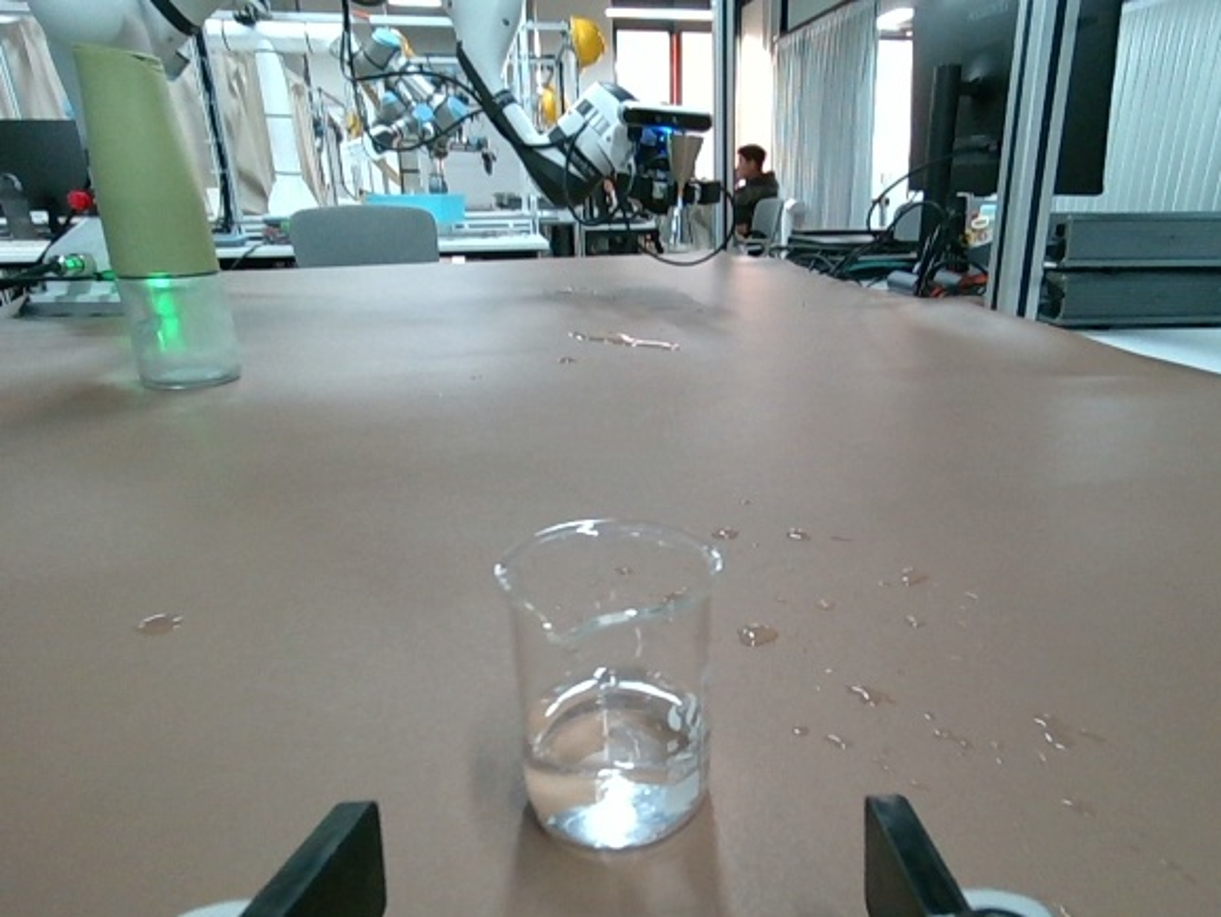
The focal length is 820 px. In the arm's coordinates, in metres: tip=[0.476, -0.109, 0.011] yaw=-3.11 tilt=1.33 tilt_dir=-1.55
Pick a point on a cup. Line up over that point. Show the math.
Cup: pixel (645, 782)
Going straight down, the gripper lands at: (629, 899)
Error right in the image ≈ 0.004 m
Error up in the image ≈ 0.020 m
Image right, in the arm's axes = (cos(yaw), sin(yaw)) = (cos(-3.11), sin(-3.11)) = (-1.000, -0.032)
Image up, in the arm's axes = (-sin(yaw), cos(yaw)) = (0.032, -1.000)
Move = error right × image right + error up × image up = 0.004 × (-1.000, -0.032) + 0.020 × (0.032, -1.000) = (-0.003, -0.020) m
Target = tip + move = (0.476, -0.109) + (-0.003, -0.020) = (0.473, -0.129) m
Distance to move = √((-0.003)² + (-0.020)²) = 0.02022 m
Already lined up (within 0.02 m)? 0.02022 ≥ 0.02, so no
